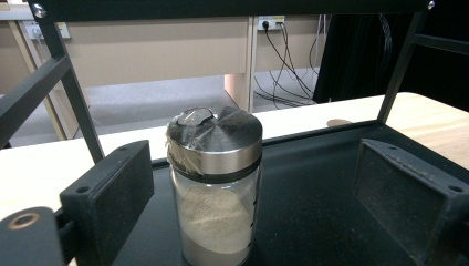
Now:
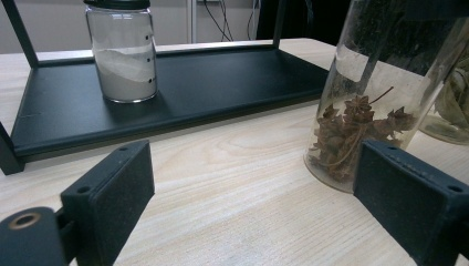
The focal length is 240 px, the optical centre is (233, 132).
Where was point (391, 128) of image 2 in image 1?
out of view
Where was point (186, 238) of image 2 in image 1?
out of view
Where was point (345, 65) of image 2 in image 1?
out of view
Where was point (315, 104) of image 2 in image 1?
out of view
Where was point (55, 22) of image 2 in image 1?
[126, 58]
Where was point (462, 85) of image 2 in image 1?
out of view
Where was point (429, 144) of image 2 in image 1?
out of view
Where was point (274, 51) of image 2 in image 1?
[383, 131]
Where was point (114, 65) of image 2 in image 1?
[203, 241]
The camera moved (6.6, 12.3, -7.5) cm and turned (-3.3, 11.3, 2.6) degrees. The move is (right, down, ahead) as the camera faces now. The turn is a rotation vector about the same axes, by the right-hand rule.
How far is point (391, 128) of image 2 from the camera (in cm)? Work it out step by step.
In image 1: out of view, so can't triangulate
Depth ≈ 14.5 cm
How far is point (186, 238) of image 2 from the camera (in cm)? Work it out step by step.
In image 1: out of view, so can't triangulate
Depth ≈ 13.7 cm
